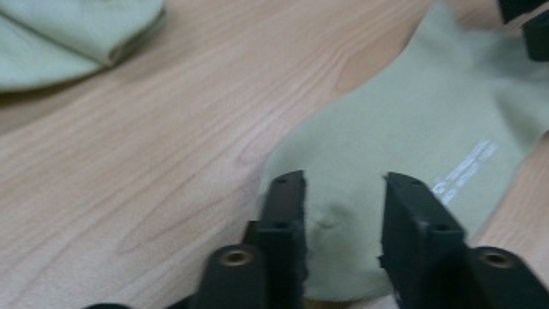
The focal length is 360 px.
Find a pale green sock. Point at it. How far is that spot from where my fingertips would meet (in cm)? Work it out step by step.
Where the fingertips would meet: pixel (342, 215), depth ~ 11.4 cm
Pale green sock: pixel (445, 121), depth ~ 15.9 cm
Ahead = object depth - fingertip depth = 15.9 - 11.4 = 4.5 cm
Right of the fingertips ~ 5.0 cm
Down from the fingertips ~ -3.9 cm
Distance = sqrt(ahead**2 + right**2 + down**2) = sqrt(4.5**2 + 5.0**2 + (-3.9)**2) = 7.8 cm
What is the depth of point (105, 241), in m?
0.111
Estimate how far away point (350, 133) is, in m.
0.146
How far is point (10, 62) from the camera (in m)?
0.136
